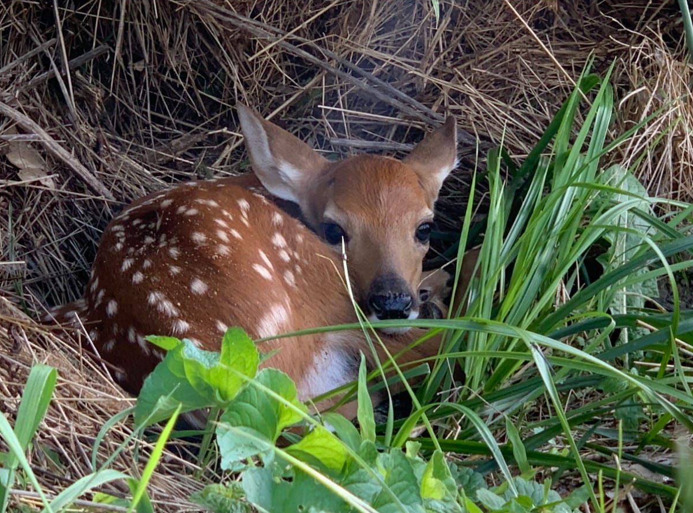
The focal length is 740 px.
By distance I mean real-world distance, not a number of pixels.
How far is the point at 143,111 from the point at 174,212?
130 cm

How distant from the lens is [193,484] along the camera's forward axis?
1.72 m

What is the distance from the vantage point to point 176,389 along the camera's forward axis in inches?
55.0

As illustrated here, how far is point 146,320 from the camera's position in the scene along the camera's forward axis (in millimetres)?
2154

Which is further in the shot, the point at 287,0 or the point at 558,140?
the point at 287,0

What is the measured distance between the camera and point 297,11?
3.76 meters

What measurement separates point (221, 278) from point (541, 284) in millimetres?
1020

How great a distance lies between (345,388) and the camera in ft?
6.23

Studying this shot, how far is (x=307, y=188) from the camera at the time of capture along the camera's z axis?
3205mm

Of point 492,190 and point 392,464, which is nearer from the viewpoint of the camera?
point 392,464

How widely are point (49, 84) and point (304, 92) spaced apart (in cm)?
121

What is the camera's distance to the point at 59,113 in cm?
335

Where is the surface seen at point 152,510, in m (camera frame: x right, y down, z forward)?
(-0.34, 0.44, 1.28)

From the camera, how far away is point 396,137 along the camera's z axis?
373 cm

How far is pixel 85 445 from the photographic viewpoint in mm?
1709

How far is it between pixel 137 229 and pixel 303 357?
0.73m

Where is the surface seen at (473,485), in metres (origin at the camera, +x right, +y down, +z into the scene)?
(0.29, 0.52, 1.68)

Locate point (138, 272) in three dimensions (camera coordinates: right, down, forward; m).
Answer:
(-0.64, 0.05, 2.29)

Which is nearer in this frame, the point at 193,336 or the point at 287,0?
the point at 193,336

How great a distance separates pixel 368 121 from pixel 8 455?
8.82 ft

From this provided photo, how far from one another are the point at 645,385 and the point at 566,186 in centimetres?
74

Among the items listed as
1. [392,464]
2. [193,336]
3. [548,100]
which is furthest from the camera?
[548,100]

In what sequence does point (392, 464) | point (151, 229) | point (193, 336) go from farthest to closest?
point (151, 229) > point (193, 336) > point (392, 464)
